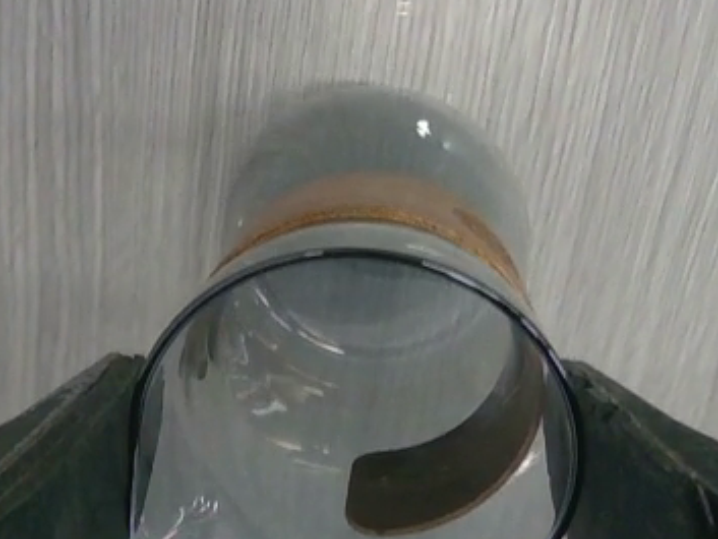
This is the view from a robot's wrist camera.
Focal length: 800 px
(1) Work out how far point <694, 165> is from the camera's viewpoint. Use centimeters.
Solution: Roughly 27 centimeters from the viewpoint.
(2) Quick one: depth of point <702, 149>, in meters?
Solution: 0.27 meters.
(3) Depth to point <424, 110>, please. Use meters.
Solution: 0.25 meters or so.
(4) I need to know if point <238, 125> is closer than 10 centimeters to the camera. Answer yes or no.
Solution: no
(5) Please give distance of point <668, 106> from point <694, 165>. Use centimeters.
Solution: 2 centimeters
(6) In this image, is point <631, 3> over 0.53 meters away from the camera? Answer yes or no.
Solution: no
